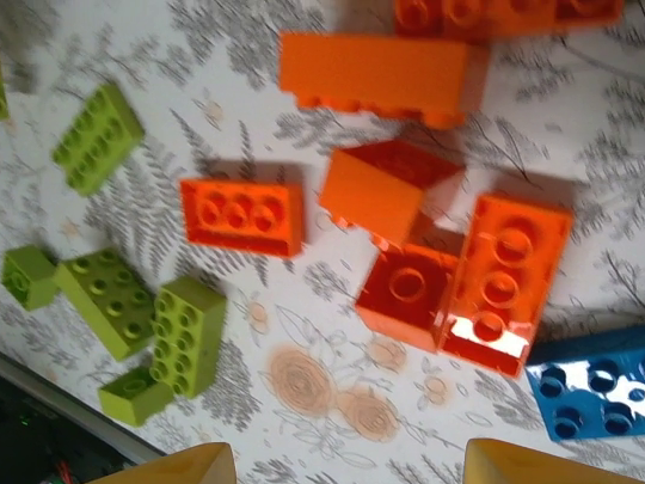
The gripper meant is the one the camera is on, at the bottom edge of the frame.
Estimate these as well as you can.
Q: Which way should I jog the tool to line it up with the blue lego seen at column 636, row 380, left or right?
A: Right, that's it.
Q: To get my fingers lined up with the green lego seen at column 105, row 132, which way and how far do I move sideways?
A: Just about 0.122 m to the left.
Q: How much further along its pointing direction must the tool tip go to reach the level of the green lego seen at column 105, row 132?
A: Roughly 0.180 m ahead of the tips.
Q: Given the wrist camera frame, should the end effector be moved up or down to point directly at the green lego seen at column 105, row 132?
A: Head up to aim at the green lego seen at column 105, row 132.
